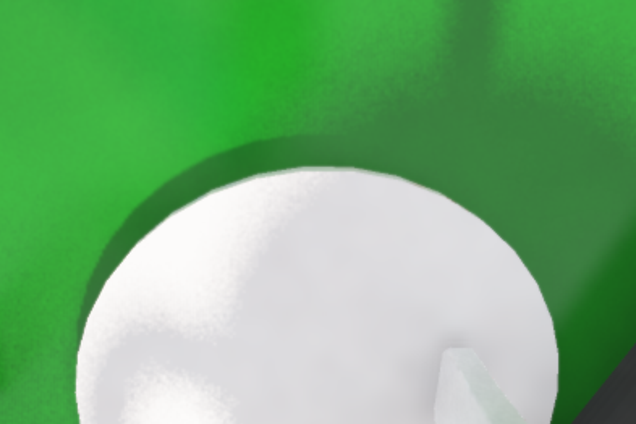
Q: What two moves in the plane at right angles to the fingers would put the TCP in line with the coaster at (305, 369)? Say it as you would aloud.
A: Right by two centimetres and up by zero centimetres.
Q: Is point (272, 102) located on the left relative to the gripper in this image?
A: No.
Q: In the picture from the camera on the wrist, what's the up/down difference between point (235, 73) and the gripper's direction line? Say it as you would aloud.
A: Up by six centimetres.
